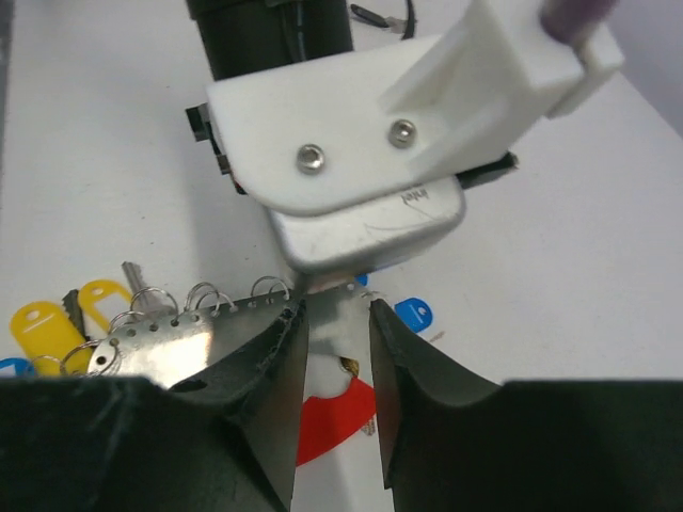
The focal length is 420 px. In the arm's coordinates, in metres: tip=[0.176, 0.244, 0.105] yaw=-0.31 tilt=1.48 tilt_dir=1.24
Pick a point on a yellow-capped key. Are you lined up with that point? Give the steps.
Yellow-capped key: pixel (44, 331)
Where the gripper would land, going straight down: (339, 308)
Error right in the picture ≈ -0.125 m
Error up in the picture ≈ 0.013 m (measured in the arm's xy plane; from this camera angle, the point appears below the landing spot)
Picture right, in the arm's axes = (cos(yaw), sin(yaw)) = (cos(-0.31), sin(-0.31)) = (0.952, -0.305)
Picture up, in the arm's axes = (-sin(yaw), cos(yaw)) = (0.305, 0.952)
Move = error right × picture right + error up × picture up = -0.125 × (0.952, -0.305) + 0.013 × (0.305, 0.952) = (-0.115, 0.051) m
Target = tip + move = (0.176, 0.244) + (-0.115, 0.051) = (0.061, 0.295) m
Distance to move = √((-0.115)² + 0.051²) = 0.126 m
Lined up (within 0.02 m)? 0.126 ≥ 0.02, so no
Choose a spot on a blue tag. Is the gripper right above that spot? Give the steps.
Blue tag: pixel (416, 314)
Where the gripper would land, going straight down: (339, 308)
Error right in the picture ≈ 0.075 m
Error up in the picture ≈ 0.050 m
Picture right, in the arm's axes = (cos(yaw), sin(yaw)) = (cos(-0.31), sin(-0.31)) = (0.952, -0.305)
Picture up, in the arm's axes = (-sin(yaw), cos(yaw)) = (0.305, 0.952)
Move = error right × picture right + error up × picture up = 0.075 × (0.952, -0.305) + 0.050 × (0.305, 0.952) = (0.087, 0.025) m
Target = tip + move = (0.176, 0.244) + (0.087, 0.025) = (0.263, 0.269) m
Distance to move = √(0.087² + 0.025²) = 0.091 m
Lined up (within 0.02 m)? 0.091 ≥ 0.02, so no
